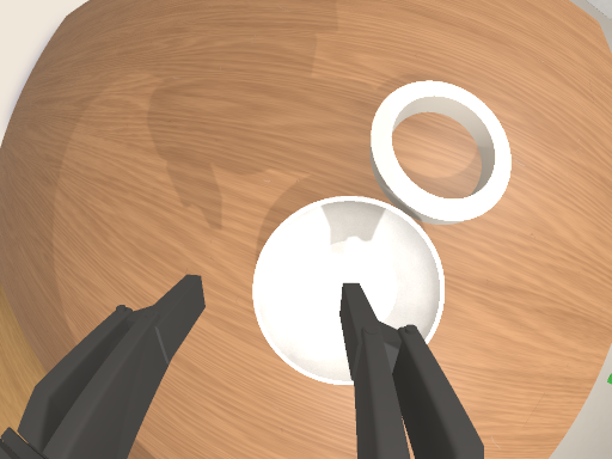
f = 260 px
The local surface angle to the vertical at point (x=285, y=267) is 43°.
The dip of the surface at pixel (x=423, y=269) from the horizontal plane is 53°.
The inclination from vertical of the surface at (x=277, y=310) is 40°.
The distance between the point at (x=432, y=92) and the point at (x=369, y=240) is 12 cm.
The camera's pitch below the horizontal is 77°.
